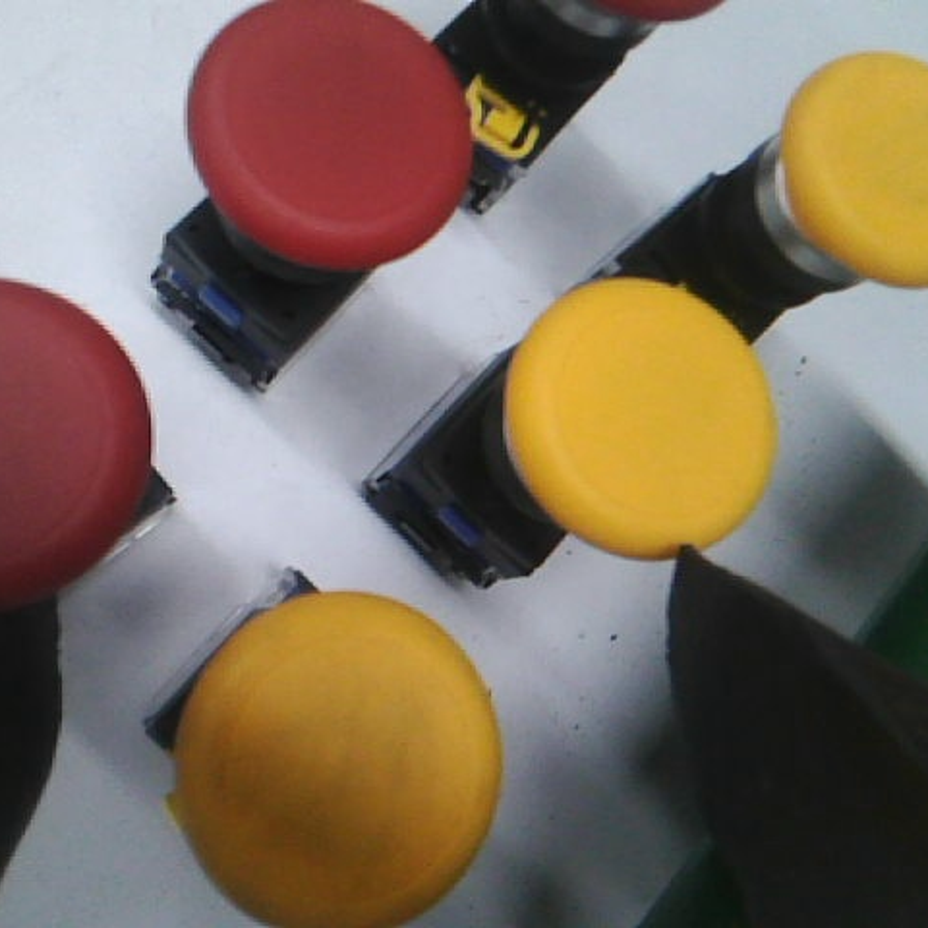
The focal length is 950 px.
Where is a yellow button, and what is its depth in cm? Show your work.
Position in the image: (333, 754)
Opposite edges: (213, 881), (453, 640)
Size in the image = sqrt((453 - 213)**2 + (881 - 640)**2) = 340 px
True size ~ 3.8 cm
Distance = focal length * true size / size in the image = 950 * 3.8 / 340 = 10.6 cm
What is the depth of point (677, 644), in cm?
12.0
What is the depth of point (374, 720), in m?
0.110
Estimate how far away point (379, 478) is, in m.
0.180
